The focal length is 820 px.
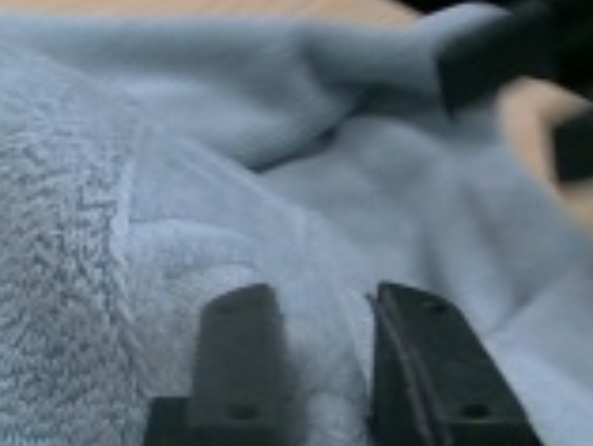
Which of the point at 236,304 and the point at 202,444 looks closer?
the point at 202,444

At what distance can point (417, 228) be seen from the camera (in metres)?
0.327

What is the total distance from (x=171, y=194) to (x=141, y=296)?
0.035 m

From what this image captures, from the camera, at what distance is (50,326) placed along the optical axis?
13.4cm

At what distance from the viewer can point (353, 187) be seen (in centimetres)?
34.1

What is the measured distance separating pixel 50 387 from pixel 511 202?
9.85 inches

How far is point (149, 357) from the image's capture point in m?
0.132

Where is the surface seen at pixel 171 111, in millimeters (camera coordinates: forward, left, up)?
(332, 50, 44)

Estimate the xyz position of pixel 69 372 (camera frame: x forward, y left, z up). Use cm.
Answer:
(13.1, 3.7, -2.5)

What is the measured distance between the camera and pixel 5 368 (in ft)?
0.423

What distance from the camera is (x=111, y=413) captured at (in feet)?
0.427

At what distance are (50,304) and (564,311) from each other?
211mm

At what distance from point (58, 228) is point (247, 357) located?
6.7cm

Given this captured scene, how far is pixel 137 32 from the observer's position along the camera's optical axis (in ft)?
1.111

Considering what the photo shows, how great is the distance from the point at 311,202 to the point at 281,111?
0.143 feet

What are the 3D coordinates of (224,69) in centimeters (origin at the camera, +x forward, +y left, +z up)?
(34.2, 3.0, 6.2)

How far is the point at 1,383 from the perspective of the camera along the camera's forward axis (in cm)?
12.7

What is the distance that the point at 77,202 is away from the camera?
0.151 meters

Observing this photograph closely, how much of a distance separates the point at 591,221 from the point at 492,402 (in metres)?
0.349
